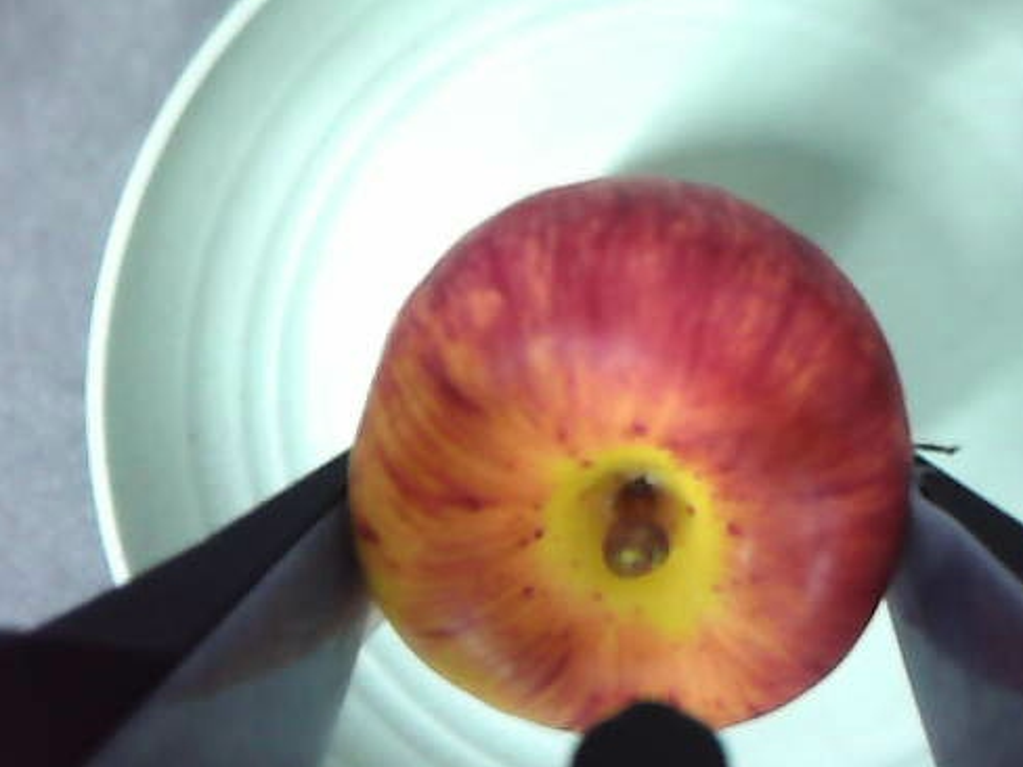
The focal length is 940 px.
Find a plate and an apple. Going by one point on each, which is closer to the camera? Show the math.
Plate: pixel (808, 9), depth ≈ 16.6 cm
Apple: pixel (629, 476), depth ≈ 10.8 cm
Depths: 10.8 < 16.6
Closer: apple
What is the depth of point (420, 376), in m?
0.11
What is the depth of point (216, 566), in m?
0.10
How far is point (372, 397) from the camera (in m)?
0.12
